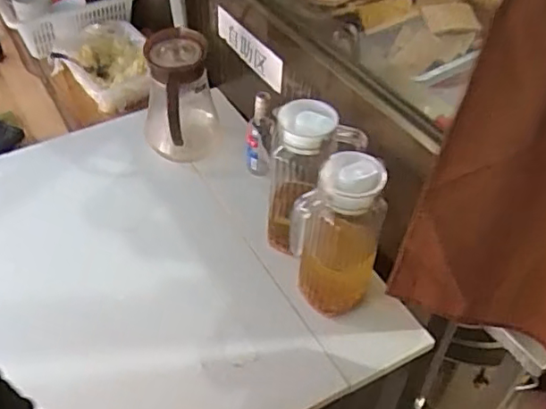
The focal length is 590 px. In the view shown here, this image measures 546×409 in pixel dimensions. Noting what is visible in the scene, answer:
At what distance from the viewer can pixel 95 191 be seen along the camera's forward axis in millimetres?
971

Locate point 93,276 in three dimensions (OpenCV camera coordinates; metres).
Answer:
(-0.268, 0.107, 0.867)

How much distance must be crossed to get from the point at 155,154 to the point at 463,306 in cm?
57.6

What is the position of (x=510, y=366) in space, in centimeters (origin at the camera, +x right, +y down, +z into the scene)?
(43.7, 29.9, 111.0)

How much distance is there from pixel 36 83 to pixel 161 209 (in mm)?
576

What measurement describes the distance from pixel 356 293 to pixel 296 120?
0.807 ft

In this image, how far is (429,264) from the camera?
2.152 feet

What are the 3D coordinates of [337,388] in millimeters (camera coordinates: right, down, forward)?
(80, 230, 740)

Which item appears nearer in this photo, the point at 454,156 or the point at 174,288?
the point at 454,156

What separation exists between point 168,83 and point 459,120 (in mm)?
533

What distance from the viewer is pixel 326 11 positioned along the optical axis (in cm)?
95.2

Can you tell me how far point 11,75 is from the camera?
133.1cm

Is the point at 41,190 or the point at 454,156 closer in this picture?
the point at 454,156

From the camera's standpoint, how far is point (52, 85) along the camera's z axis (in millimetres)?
1277

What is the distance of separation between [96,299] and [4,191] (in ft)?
0.967

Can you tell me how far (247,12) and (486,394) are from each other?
814mm

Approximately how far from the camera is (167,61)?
900 millimetres

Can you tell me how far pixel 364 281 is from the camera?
2.555 feet

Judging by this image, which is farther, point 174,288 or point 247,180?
point 247,180

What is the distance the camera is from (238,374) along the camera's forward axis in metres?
0.752

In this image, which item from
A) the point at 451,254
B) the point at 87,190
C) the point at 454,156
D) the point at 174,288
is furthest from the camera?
the point at 87,190

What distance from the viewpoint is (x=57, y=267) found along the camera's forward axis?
877mm

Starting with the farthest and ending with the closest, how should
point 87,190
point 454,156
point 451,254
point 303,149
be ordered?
point 87,190 > point 303,149 > point 451,254 > point 454,156
